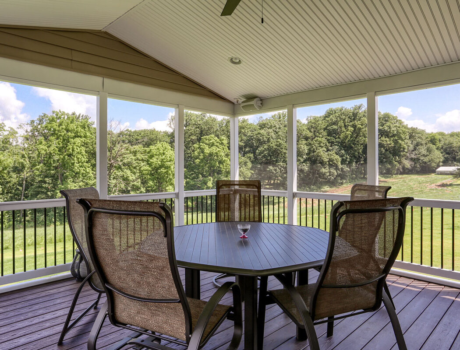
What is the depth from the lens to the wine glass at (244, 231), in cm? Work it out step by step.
Edge pixels: (243, 224), (243, 238)
Physical span across the line of sight ≈ 11.8 cm
Apparent span = 238 - 224 = 14 px
Focal length ≈ 290 px
Depth = focal length * physical span / apparent span = 290 * 11.8 / 14 = 244.4 cm
